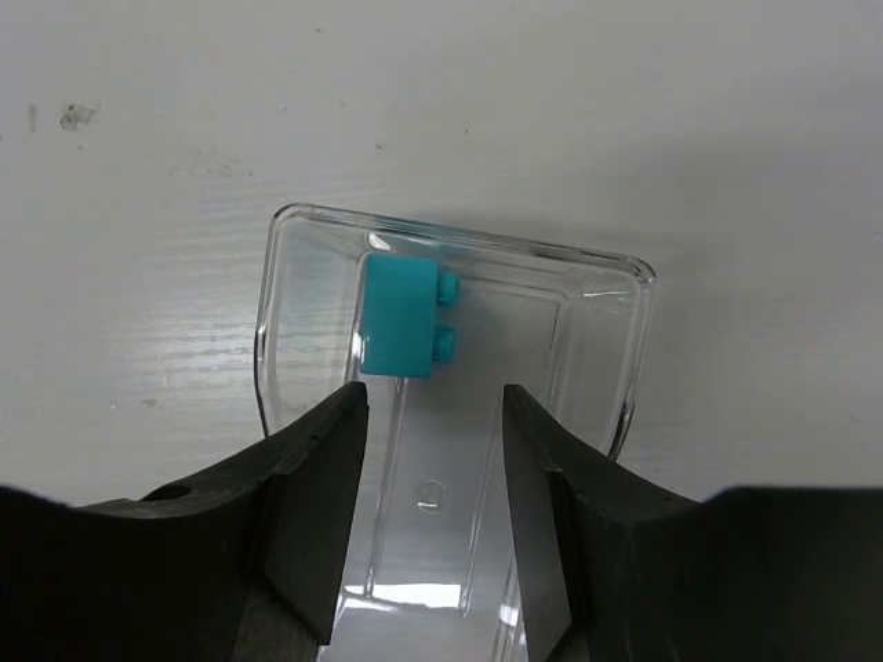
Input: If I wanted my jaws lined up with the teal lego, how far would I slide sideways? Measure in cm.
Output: Looks like 0.9 centimeters left.
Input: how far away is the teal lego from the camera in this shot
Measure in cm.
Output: It's roughly 14.7 centimeters from the lens.
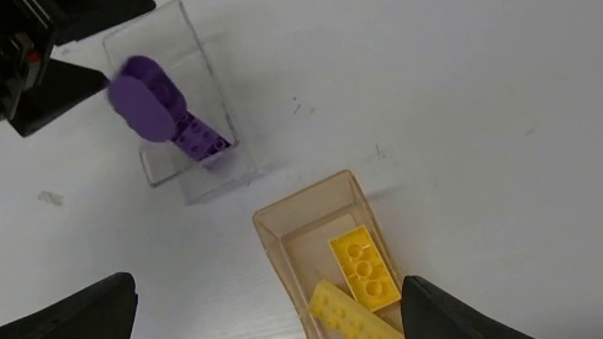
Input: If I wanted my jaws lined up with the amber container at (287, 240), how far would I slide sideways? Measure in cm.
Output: Looks like 0.7 centimeters right.
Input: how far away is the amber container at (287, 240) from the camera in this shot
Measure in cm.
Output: It's roughly 41.0 centimeters from the lens.
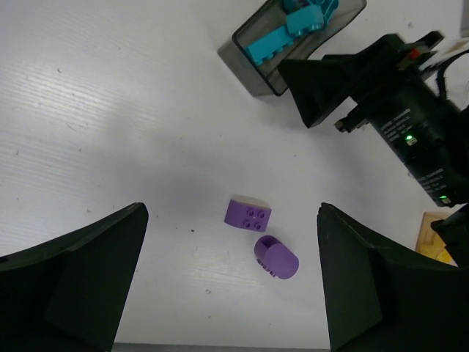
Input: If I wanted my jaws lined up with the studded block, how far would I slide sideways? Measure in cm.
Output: Looks like 2.2 centimeters right.
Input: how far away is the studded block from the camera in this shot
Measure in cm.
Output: It's roughly 37.2 centimeters from the lens.
